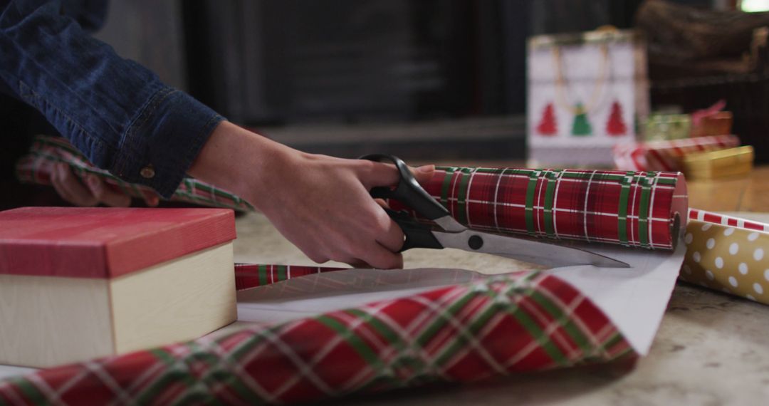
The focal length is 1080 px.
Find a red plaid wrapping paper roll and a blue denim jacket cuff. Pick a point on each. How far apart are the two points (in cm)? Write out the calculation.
Red plaid wrapping paper roll: at (478, 196), depth ~ 98.2 cm
Blue denim jacket cuff: at (164, 140), depth ~ 87.9 cm
Gap across the image ~ 26.8 cm
Depth gap = 98.2 - 87.9 = 10.3 cm
Total distance = sqrt(gap across the image**2 + depth gap**2) = sqrt(26.8**2 + 10.3**2) = 28.7 cm
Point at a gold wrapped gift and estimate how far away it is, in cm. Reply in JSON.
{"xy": [718, 163], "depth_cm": 181.8}
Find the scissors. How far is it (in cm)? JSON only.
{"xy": [467, 234], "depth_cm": 89.2}
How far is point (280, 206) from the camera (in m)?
0.880
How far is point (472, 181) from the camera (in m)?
0.989
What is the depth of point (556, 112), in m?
2.159
